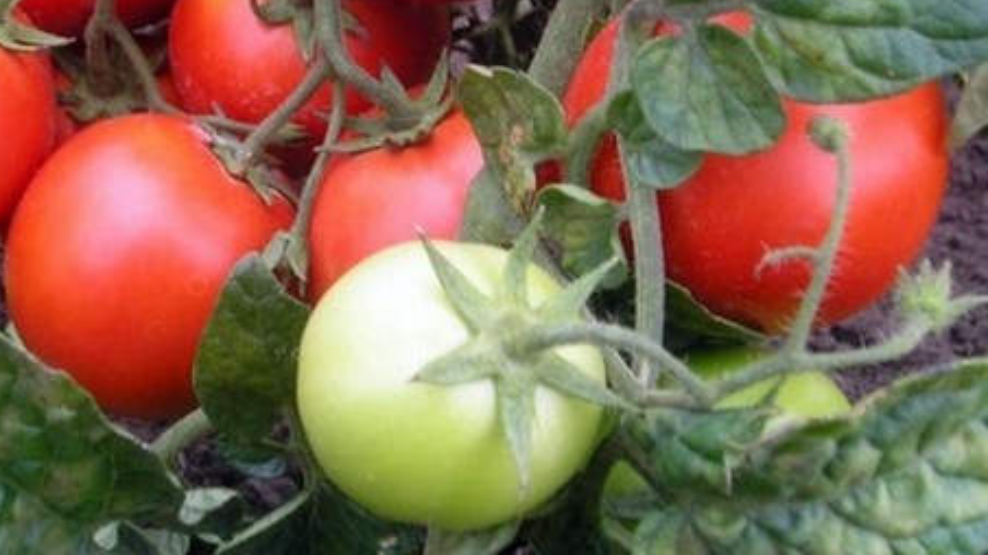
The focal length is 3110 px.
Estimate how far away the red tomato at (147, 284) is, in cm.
61.4
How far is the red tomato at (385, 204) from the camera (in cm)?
60.1
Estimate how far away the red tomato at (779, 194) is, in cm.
55.7
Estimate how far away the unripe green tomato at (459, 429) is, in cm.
51.3
